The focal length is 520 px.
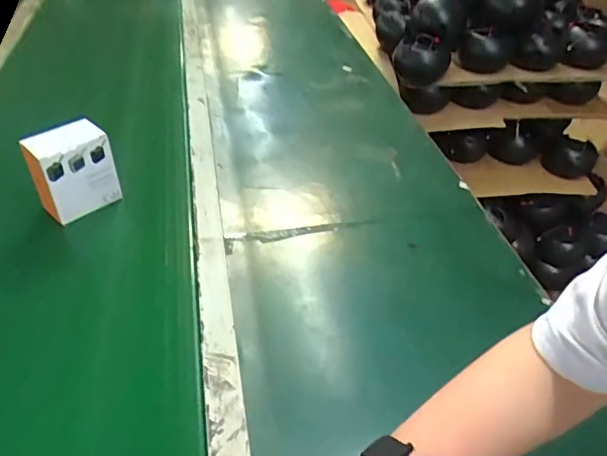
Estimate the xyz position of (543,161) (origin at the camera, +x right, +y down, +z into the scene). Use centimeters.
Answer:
(62.9, -17.3, 135.4)

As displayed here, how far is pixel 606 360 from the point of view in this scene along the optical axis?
306 mm

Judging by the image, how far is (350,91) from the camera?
1027 millimetres

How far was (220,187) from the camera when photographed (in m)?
0.784

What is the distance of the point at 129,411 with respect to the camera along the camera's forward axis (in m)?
0.517

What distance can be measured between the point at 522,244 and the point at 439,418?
1.076 metres

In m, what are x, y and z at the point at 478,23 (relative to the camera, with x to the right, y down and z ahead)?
(0.335, -0.391, 0.988)

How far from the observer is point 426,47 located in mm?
1035

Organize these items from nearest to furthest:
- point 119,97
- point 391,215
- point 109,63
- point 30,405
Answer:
point 30,405
point 391,215
point 119,97
point 109,63

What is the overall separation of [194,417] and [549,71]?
3.339ft

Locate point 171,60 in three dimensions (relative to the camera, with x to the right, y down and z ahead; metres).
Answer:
(-0.301, -0.383, 1.180)

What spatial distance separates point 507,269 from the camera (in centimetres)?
68.3

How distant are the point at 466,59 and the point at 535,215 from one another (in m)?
0.437

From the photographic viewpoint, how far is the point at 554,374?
33.2 centimetres

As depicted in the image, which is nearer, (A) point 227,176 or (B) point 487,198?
(A) point 227,176

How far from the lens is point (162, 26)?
1314 millimetres

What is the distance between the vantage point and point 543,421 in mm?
332

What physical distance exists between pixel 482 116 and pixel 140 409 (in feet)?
3.482

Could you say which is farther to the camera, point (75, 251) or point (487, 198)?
point (487, 198)

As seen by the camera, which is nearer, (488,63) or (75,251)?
(75,251)

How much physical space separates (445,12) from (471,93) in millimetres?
232

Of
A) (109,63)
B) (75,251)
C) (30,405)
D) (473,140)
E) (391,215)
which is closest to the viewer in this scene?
(30,405)
